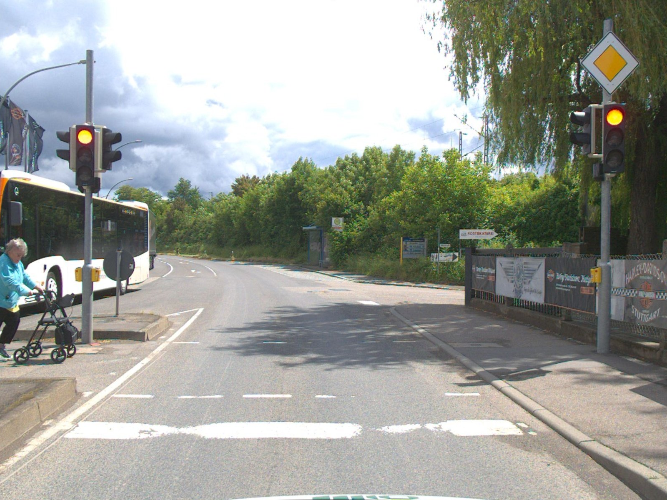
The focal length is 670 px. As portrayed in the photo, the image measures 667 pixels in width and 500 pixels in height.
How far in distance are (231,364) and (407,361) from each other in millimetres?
2332

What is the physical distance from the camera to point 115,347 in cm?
1000

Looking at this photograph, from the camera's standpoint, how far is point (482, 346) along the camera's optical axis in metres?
9.85

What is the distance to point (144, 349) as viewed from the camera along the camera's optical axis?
32.5ft

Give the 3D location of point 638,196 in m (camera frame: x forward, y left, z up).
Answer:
(20.03, -9.05, 1.53)

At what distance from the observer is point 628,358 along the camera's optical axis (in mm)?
8510

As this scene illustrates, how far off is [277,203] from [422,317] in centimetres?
4924

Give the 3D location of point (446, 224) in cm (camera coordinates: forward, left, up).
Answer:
(3472, -581, 124)

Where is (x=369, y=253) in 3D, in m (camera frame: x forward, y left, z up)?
(42.67, -2.25, -0.24)

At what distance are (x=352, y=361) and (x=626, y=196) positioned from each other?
590 inches

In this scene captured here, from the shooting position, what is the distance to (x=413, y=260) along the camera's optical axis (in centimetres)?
3545

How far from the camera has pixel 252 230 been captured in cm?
7756

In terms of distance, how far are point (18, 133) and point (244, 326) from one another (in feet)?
79.3

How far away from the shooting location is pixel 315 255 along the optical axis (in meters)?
52.4

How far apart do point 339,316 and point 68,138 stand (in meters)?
6.84

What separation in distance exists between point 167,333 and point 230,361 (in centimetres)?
310

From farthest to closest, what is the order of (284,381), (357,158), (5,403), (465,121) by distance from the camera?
(357,158) → (465,121) → (284,381) → (5,403)

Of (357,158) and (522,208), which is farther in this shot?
(357,158)

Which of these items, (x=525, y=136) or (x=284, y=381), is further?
(x=525, y=136)

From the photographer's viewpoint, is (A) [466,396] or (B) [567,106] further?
(B) [567,106]

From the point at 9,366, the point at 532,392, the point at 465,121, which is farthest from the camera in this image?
the point at 465,121

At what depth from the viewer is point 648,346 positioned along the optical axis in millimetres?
8572

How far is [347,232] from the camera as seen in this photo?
45531 millimetres
